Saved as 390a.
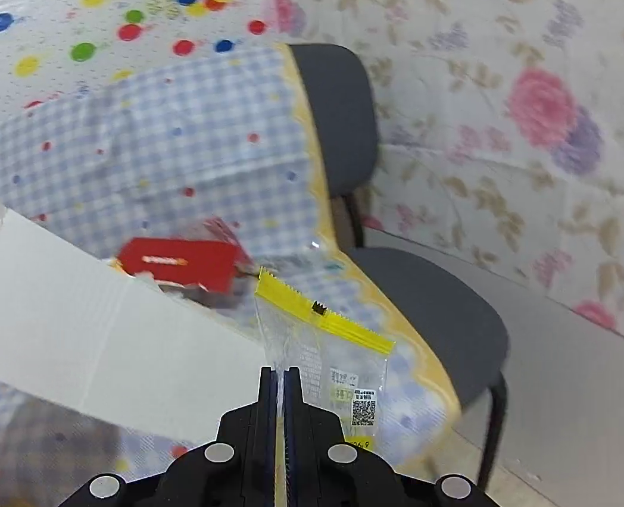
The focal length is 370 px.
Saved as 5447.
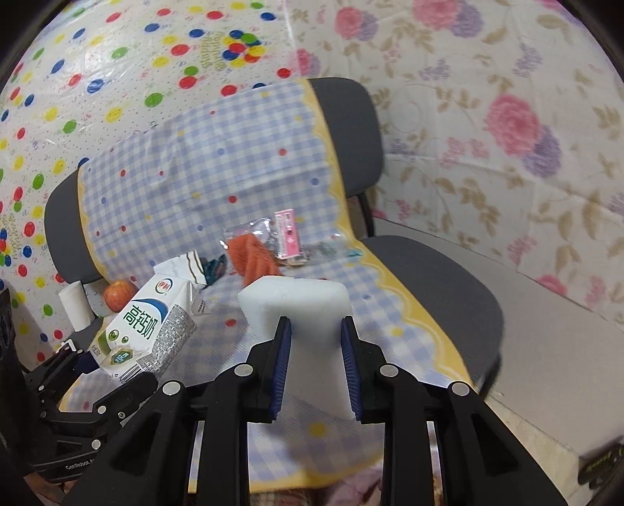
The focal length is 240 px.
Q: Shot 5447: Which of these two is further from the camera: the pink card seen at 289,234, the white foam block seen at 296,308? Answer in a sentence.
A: The pink card sits farther back.
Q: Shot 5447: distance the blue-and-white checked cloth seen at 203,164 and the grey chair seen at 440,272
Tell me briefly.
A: About 44.6 cm, straight-line.
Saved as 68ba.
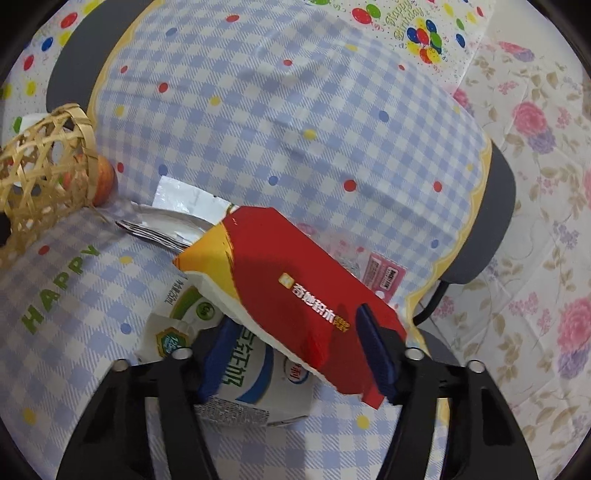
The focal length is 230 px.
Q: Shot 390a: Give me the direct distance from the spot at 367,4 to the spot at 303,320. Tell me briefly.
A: 67.1 cm or so.
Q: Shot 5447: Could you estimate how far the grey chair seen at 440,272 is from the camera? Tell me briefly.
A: About 30.7 cm from the camera.
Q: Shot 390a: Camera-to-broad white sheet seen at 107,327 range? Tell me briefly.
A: 15.3 cm, roughly.
